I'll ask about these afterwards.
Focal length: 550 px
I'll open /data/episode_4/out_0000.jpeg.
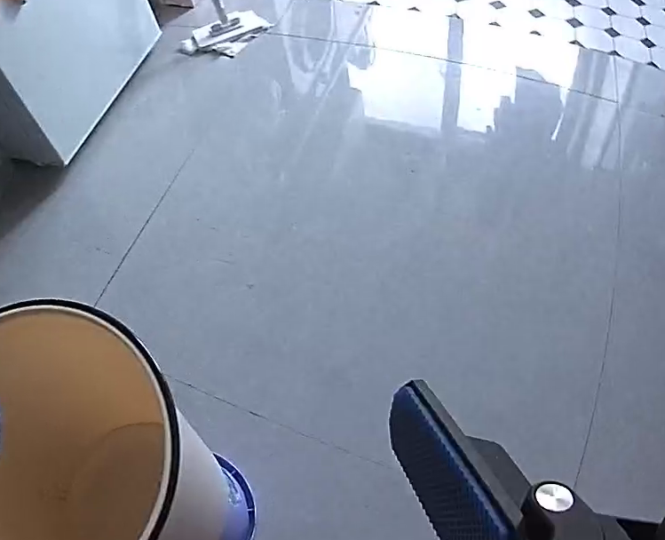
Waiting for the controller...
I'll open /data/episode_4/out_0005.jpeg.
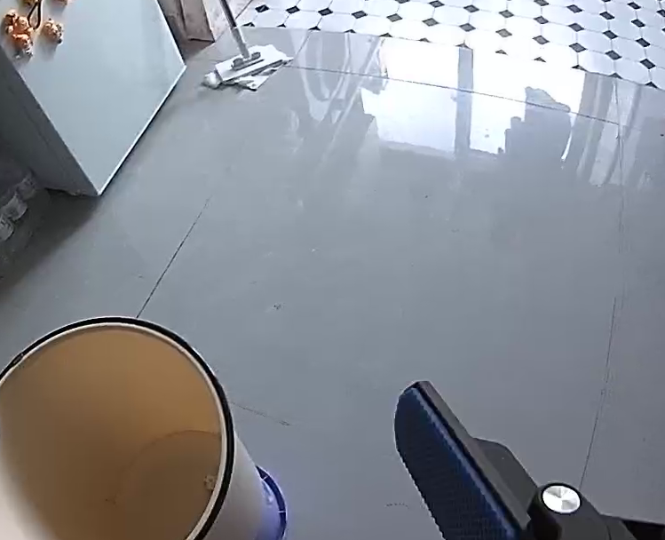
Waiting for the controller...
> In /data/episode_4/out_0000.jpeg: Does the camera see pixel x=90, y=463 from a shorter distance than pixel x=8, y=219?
yes
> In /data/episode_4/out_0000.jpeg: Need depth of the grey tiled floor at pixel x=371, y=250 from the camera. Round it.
86 cm
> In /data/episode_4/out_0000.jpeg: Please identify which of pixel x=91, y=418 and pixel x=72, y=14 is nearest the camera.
pixel x=91, y=418
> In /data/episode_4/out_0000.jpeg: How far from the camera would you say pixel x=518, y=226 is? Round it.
87 cm
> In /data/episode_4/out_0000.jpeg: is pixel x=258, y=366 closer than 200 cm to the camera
yes
